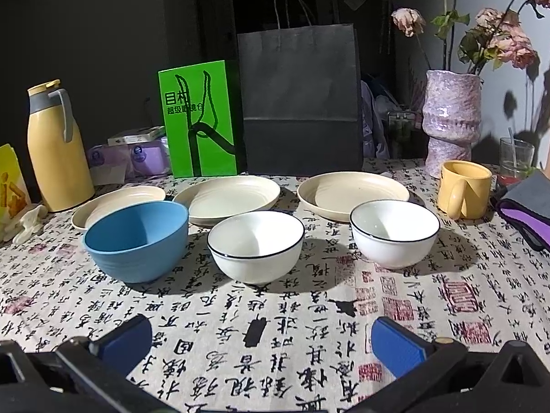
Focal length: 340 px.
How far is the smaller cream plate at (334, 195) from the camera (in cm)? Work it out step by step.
Actual size ≈ 20.1 cm
Edges: (298, 197), (409, 197)
Size in the image = 409 - 298 = 111 px
Depth = focal length * actual size / size in the image = 340 * 20.1 / 111 = 61.6 cm
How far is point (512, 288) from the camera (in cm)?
34.2
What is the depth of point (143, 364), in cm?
31.1
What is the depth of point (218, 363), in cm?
31.0
